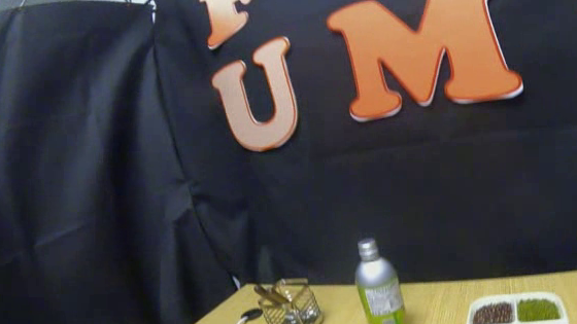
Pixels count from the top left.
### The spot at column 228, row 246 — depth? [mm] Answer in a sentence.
The spot at column 228, row 246 is at a depth of 1139 mm.

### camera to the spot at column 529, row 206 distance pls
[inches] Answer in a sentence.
The camera is separated from the spot at column 529, row 206 by 21.4 in.

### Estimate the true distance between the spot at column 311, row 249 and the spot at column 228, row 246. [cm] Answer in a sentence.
distance from the spot at column 311, row 249 to the spot at column 228, row 246 is roughly 34.9 cm

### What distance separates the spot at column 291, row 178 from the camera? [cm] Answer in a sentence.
The distance from the camera to the spot at column 291, row 178 is 92.2 cm.

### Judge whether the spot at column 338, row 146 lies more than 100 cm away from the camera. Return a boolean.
false

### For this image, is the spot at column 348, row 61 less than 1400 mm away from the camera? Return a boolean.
true

